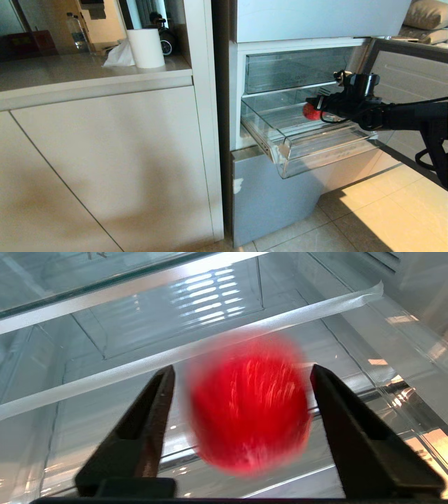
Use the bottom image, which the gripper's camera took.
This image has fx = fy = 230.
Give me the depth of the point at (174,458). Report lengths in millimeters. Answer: About 301 millimeters.
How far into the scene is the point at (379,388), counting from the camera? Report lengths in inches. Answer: It's 11.5 inches away.
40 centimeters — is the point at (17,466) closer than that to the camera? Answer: yes
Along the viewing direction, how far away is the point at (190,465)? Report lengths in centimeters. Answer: I'd estimate 29.0 centimeters.
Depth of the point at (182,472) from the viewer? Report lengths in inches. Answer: Its depth is about 11.3 inches.
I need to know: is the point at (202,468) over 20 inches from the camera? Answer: no
